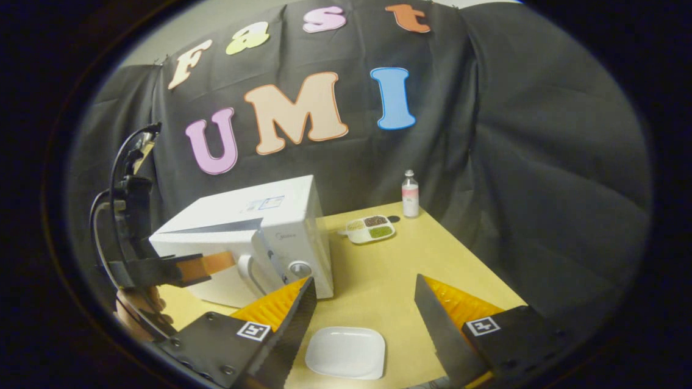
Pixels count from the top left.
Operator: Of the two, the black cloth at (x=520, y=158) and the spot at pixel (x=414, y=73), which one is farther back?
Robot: the spot at pixel (x=414, y=73)
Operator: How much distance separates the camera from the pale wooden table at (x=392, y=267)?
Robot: 45.1 centimetres
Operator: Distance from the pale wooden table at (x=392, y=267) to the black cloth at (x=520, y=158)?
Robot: 63.7 centimetres
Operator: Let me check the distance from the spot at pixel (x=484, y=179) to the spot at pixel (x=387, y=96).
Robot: 58.3 centimetres
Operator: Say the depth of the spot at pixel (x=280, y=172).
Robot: 72.5 centimetres
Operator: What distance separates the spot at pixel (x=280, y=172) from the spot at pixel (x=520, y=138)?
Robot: 92.9 centimetres
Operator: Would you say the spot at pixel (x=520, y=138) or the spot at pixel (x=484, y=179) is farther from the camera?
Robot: the spot at pixel (x=484, y=179)
